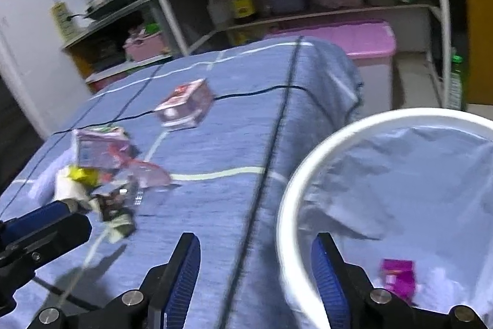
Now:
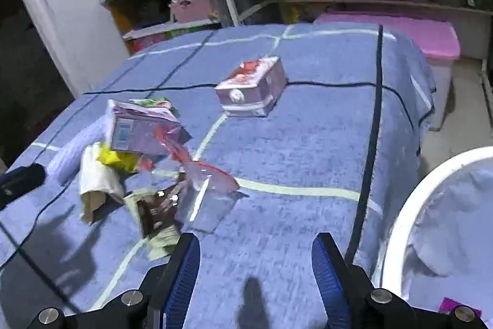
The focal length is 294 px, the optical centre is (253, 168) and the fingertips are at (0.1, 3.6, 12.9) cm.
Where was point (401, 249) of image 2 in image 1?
[294, 202]
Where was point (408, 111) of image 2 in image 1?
[322, 104]
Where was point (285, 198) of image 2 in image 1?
[206, 182]
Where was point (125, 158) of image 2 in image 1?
[90, 174]
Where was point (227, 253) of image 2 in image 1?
[163, 225]
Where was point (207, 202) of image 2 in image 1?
[151, 194]
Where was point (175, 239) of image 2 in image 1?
[126, 221]
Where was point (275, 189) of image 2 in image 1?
[199, 177]
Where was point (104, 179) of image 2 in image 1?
[73, 191]
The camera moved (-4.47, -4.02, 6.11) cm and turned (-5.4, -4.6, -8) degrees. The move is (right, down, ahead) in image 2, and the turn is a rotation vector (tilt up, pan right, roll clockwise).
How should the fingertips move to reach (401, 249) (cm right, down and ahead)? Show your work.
In image 1: (294, 202)
Lens distortion: too large to triangulate
Depth ≈ 16.0 cm
Right of the camera ≈ 9.1 cm
Down from the camera ≈ 5.0 cm
From the fingertips = (right, down, depth) - fingertips = (9.1, 5.0, 16.0) - (0.1, 3.6, 12.9) = (9.0, 1.4, 3.1) cm
Would closing now pinch that exact spot? no
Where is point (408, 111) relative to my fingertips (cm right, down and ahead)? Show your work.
In image 1: (322, 104)
Lens distortion: too large to triangulate
Depth ≈ 29.9 cm
Right of the camera ≈ 17.8 cm
Down from the camera ≈ -6.5 cm
From the fingertips = (right, down, depth) - fingertips = (17.8, -6.5, 29.9) - (0.1, 3.6, 12.9) = (17.7, -10.1, 17.0) cm
Would closing now pinch that exact spot? no
